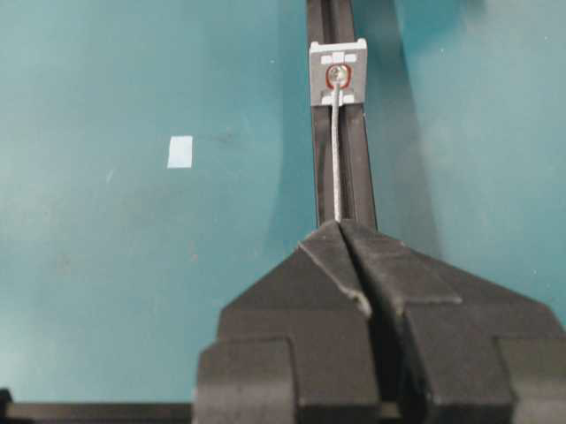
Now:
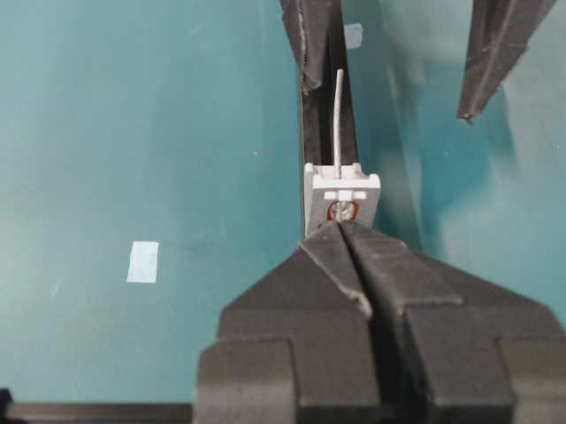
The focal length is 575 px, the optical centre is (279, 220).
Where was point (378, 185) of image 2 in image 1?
[364, 46]
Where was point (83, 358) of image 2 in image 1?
[135, 226]
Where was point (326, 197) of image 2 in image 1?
[323, 62]
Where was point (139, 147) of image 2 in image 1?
[171, 62]
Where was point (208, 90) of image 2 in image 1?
[229, 12]
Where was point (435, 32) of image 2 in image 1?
out of view
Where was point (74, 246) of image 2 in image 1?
[122, 144]
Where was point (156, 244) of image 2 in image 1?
[190, 138]
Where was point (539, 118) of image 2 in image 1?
[533, 12]
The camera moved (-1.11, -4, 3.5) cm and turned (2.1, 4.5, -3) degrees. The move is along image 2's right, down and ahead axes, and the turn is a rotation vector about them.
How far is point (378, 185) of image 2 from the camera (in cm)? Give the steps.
Same point in image 1: (364, 46)
Lens distortion: small
With the camera's turn undone = (364, 46) rotated by (-2.1, -4.5, 3) degrees = (326, 74)
Parallax in y = 74 − 185 = -111 px
Pixels from centre = 74 − 220 = -146 px
Depth = (focal length × move down − pixels from centre × move ahead) ÷ parallax = (575 × (-4) − (-146) × 3.5) ÷ (-111) = (-2300 − (-511)) ÷ (-111) = -1789 ÷ (-111) = 16.1 cm
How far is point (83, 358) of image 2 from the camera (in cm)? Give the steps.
Same point in image 1: (135, 226)
Lens distortion: small
With the camera's turn undone = (135, 226) rotated by (-2.1, -4.5, 3) degrees = (85, 239)
Parallax in y = 239 − 358 = -119 px
Pixels from centre = 239 − 220 = 19 px
Depth = (focal length × move down − pixels from centre × move ahead) ÷ parallax = (575 × (-4) − 19 × 3.5) ÷ (-119) = (-2300 − 66.5) ÷ (-119) = -2366.5 ÷ (-119) = 19.9 cm
